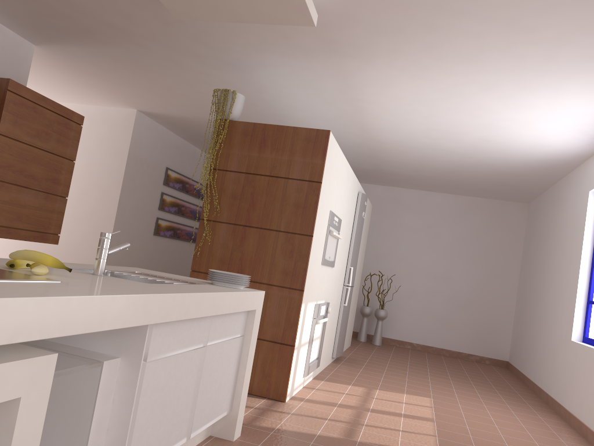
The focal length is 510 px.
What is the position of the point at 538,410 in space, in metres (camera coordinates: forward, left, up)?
(4.88, -2.29, -1.78)

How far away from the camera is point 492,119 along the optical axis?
4473 mm

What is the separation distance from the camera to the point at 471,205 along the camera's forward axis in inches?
318

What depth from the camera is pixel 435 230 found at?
815 cm

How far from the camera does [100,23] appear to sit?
383 cm

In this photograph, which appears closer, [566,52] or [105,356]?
[105,356]

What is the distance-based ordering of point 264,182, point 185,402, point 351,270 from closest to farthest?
point 185,402 → point 264,182 → point 351,270

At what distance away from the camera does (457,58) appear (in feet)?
11.2

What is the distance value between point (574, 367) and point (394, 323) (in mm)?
3625

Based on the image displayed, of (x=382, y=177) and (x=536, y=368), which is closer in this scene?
(x=536, y=368)

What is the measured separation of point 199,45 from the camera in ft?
12.9

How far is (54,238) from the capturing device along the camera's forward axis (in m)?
4.60

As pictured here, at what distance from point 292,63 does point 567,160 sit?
3.17 m

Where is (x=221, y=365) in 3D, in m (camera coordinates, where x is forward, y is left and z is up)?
(2.48, 0.37, -0.69)

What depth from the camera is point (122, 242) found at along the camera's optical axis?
20.6 feet

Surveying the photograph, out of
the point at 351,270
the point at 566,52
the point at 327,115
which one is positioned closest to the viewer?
the point at 566,52

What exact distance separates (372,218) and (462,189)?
1494 millimetres

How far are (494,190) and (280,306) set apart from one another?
15.6ft

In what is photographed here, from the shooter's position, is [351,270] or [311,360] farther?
[351,270]

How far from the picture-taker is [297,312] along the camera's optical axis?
3.71 metres

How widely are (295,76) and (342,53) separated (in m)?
0.69

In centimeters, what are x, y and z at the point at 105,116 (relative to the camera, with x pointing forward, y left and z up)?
(628, 233, 130)

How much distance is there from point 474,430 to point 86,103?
5.48 m
